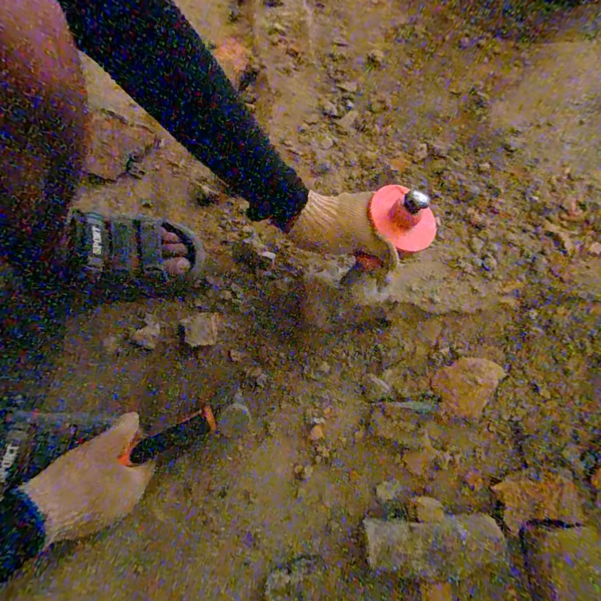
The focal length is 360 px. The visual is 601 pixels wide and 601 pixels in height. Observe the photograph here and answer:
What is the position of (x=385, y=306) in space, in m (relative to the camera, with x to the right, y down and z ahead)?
(0.114, 0.009, 0.477)

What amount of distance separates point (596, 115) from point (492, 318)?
1.455 ft

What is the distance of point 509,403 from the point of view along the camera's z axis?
49.0cm

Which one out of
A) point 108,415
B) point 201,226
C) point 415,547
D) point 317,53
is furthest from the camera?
point 317,53

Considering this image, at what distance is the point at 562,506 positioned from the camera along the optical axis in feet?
1.443

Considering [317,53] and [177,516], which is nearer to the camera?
[177,516]

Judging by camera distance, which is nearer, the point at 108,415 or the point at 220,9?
the point at 108,415

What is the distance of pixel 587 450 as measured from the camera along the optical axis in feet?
1.549

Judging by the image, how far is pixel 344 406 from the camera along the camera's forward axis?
0.493 metres

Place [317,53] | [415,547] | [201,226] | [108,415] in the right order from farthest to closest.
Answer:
1. [317,53]
2. [201,226]
3. [108,415]
4. [415,547]

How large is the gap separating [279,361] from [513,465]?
33.6 cm

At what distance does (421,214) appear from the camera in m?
0.360

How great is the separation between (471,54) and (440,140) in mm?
216

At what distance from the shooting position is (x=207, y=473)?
0.466 meters

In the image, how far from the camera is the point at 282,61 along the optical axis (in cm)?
61.3

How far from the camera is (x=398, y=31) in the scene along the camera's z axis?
674 mm

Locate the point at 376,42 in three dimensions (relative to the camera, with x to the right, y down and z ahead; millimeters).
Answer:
(140, -478, 662)

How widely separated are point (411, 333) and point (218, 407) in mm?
289

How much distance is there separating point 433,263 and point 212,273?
0.325 metres

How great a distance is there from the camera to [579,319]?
1.692ft

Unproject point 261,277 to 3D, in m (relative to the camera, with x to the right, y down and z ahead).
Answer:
(-0.058, -0.034, 0.530)

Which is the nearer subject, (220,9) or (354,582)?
(354,582)

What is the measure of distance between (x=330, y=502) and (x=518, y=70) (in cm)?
79.8
